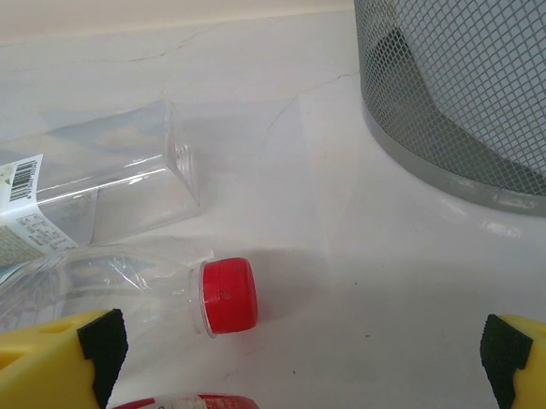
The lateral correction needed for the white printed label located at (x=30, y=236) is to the left.
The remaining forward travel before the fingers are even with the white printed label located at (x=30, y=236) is 9 centimetres.
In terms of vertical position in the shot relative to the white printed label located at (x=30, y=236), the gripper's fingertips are further down.
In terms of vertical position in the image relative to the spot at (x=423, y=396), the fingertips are further up.
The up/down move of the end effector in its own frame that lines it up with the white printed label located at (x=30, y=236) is 3 centimetres down.
